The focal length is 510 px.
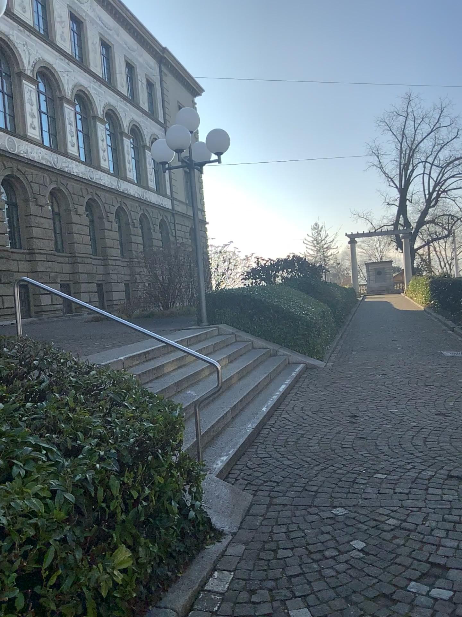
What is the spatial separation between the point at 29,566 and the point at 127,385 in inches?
60.8

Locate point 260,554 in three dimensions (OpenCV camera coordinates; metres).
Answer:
(0.18, 1.49, 3.02)

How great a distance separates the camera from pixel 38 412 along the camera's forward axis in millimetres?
2535

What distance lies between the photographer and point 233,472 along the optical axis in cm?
429

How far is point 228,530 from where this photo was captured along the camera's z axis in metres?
3.32

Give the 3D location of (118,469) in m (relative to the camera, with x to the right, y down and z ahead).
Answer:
(-0.56, 0.84, 2.56)

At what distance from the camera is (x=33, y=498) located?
2.01 metres

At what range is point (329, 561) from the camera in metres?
2.88

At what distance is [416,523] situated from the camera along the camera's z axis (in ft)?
10.6

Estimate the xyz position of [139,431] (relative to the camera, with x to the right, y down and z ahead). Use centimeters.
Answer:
(-49, 70, 278)

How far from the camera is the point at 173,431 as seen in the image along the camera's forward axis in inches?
123

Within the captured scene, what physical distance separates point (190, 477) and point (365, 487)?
147cm

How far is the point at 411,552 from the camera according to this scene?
290 cm

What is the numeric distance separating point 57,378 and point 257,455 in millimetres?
2281

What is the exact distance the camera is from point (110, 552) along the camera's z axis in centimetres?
230
